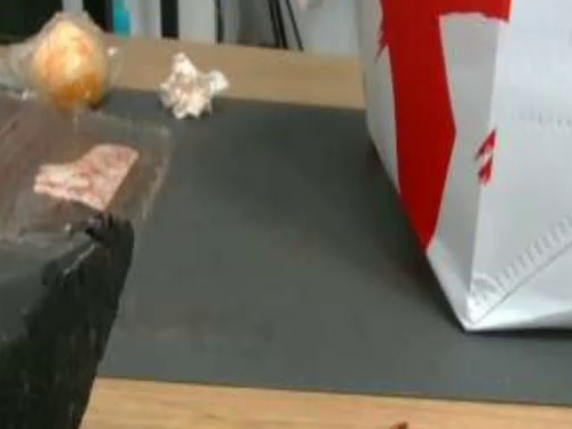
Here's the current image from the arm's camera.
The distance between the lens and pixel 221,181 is 46.4 centimetres.
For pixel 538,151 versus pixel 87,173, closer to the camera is pixel 538,151.
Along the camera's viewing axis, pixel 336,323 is 32.6 centimetres out.
